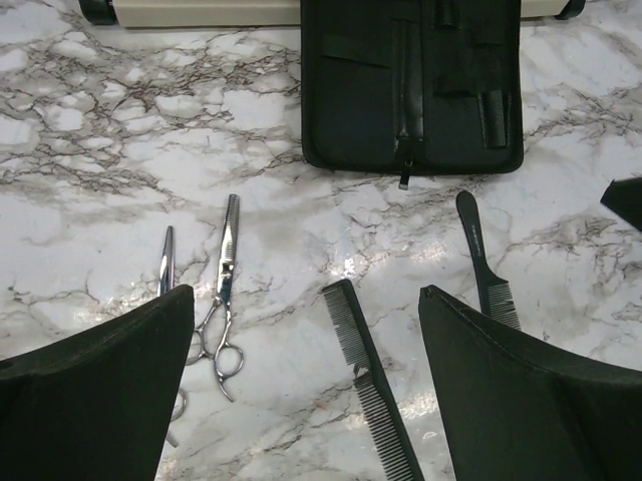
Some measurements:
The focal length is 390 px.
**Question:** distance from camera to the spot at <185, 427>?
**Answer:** around 29.7 cm

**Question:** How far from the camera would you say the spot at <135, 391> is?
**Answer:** around 10.2 cm

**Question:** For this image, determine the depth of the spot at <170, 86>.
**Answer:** around 35.3 cm

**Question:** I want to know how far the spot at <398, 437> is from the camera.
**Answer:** around 32.3 cm

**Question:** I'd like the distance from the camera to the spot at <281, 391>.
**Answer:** around 31.5 cm

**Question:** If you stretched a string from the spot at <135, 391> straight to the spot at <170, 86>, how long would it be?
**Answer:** around 32.3 cm

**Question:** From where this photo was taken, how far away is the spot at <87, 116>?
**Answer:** around 33.4 cm

